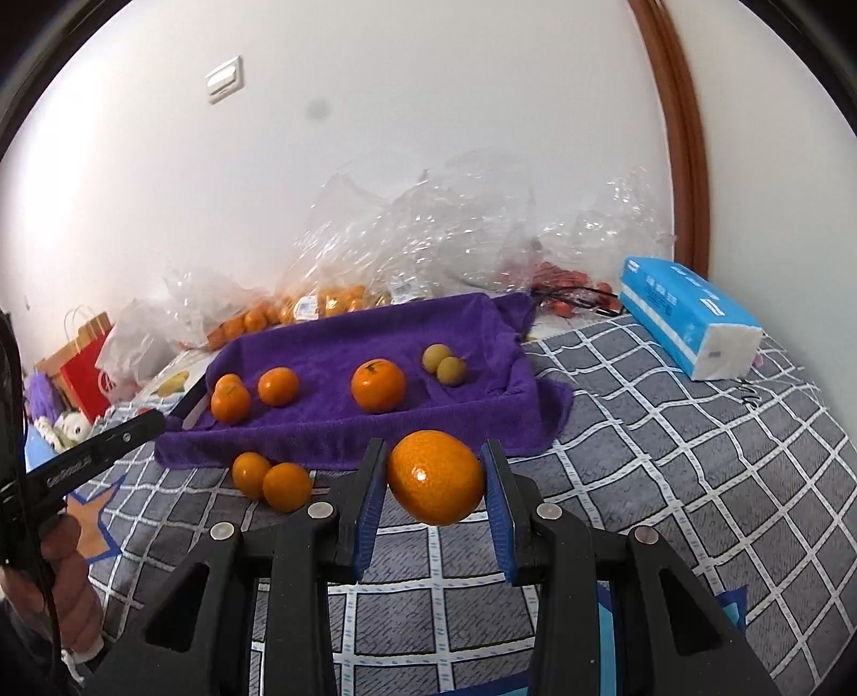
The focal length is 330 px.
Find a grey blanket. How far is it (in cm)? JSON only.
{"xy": [674, 458], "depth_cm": 15.6}
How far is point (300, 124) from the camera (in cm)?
41.2
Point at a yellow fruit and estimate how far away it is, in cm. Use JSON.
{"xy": [438, 351], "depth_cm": 28.7}
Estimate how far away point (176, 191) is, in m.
0.458
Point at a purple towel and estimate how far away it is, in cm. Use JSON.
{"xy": [322, 431], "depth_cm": 20.3}
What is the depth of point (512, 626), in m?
0.107
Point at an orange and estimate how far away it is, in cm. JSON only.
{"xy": [435, 477], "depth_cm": 9.9}
